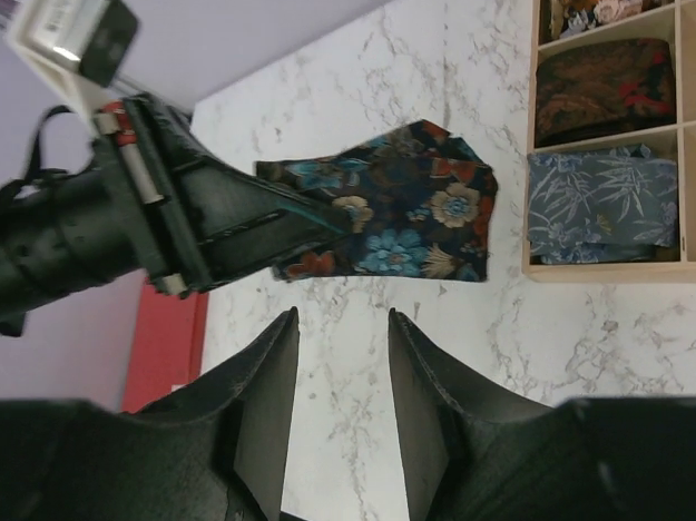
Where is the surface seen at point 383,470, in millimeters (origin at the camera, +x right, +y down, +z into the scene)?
(38, 223, 460)

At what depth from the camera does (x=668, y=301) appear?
1.128 feet

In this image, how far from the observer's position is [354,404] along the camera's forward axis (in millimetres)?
502

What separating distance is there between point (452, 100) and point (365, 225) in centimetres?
36.1

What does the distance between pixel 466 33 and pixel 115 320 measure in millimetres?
776

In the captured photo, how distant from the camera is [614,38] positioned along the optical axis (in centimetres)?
38.4

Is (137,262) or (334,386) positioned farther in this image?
(334,386)

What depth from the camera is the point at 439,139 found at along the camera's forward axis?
0.227m

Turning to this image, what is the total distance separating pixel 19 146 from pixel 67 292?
697 millimetres

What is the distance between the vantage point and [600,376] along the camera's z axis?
36.0cm

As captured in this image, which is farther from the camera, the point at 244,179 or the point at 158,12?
the point at 158,12

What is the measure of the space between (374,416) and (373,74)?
1.503 feet

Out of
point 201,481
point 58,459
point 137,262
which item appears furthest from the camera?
point 137,262

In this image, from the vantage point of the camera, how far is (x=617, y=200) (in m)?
0.326

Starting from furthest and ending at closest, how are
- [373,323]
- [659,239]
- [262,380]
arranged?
[373,323]
[659,239]
[262,380]

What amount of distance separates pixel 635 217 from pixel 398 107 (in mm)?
338

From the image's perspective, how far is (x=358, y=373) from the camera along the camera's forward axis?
510mm

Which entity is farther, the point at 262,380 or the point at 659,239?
the point at 659,239

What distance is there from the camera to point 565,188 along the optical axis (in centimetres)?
33.3

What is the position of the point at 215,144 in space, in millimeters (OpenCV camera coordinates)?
(-256, -225, 839)

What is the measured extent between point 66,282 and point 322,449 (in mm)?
385

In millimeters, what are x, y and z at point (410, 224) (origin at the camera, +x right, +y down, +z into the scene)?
(32, -18, 221)

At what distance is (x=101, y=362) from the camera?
812 millimetres
